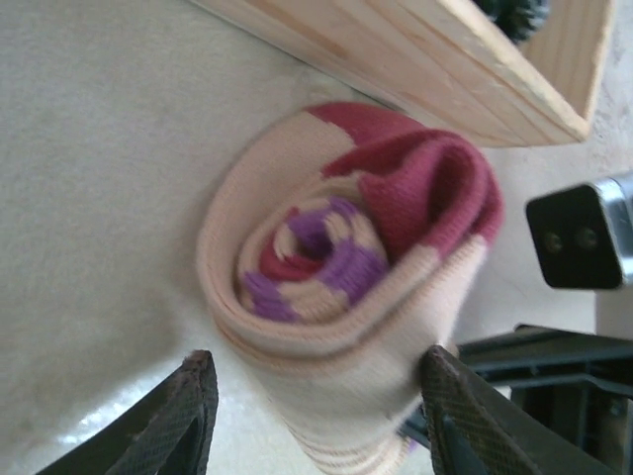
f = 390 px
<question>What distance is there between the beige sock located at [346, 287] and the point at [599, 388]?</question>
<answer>About 9.9 centimetres.</answer>
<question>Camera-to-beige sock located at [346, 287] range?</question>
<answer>The camera is 8.0 centimetres from the beige sock located at [346, 287].</answer>
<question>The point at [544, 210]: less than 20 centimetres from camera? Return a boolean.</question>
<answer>true</answer>
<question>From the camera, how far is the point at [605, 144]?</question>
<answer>The point at [605, 144] sits about 30.7 centimetres away.</answer>
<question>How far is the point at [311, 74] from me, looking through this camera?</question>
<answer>I'd say 12.0 centimetres.</answer>
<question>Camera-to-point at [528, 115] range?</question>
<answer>12.4 centimetres.</answer>
